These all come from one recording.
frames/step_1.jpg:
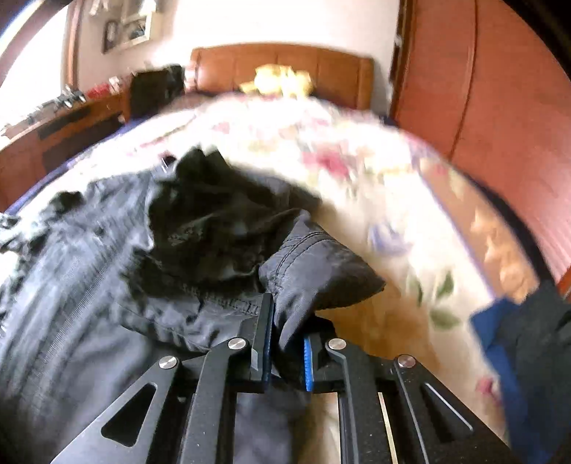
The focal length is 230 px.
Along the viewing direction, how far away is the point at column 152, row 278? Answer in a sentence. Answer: That's 0.182 m.
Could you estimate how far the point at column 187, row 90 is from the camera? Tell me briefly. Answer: Somewhere near 1.362 m.
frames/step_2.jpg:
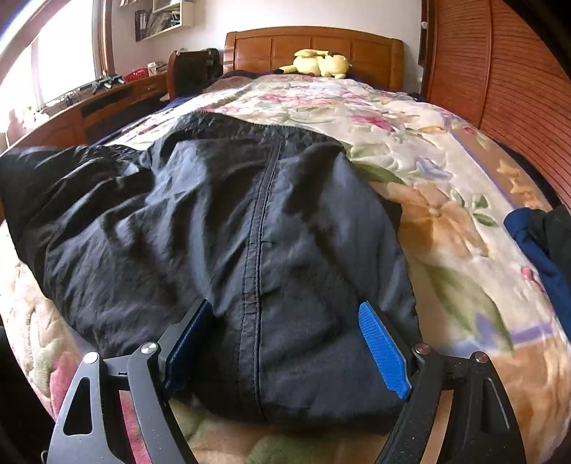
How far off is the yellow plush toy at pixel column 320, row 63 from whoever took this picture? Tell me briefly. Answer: Maybe 1.211 m.
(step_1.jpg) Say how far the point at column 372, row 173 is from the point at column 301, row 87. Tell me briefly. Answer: Just about 1.009 m.
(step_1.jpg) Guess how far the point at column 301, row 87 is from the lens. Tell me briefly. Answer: Looks like 1.218 m.
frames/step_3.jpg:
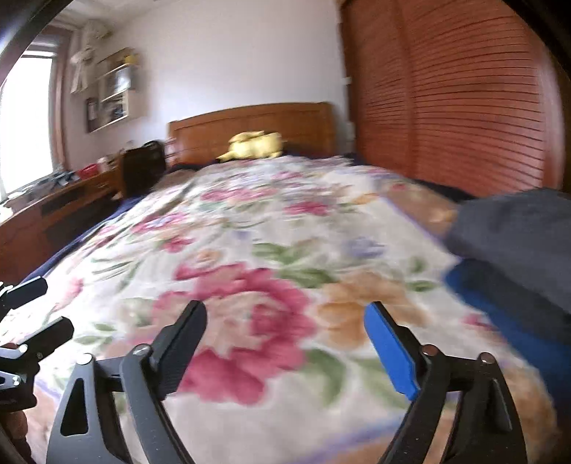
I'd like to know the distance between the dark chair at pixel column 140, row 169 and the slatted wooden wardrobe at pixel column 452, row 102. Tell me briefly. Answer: 1.736 m or so.
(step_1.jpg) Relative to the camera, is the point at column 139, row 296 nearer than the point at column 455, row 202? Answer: Yes
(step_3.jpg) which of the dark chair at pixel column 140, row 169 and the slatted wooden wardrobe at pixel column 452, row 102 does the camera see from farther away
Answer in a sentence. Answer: That's the dark chair.
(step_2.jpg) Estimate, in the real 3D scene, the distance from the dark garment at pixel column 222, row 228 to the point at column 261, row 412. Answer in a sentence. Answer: I'd say 0.113 m.
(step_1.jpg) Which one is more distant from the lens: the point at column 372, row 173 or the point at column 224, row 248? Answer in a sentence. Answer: The point at column 372, row 173 is further away.
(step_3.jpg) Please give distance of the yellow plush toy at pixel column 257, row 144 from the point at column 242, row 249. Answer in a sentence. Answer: I'd say 1.252 m.
